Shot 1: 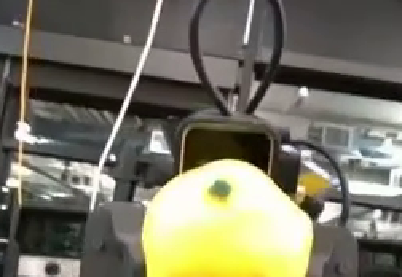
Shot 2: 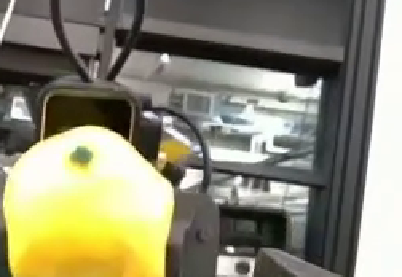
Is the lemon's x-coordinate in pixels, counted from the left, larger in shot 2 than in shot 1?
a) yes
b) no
b
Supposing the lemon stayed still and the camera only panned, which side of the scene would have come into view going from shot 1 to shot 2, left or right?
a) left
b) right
b
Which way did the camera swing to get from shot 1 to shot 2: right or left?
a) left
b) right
b
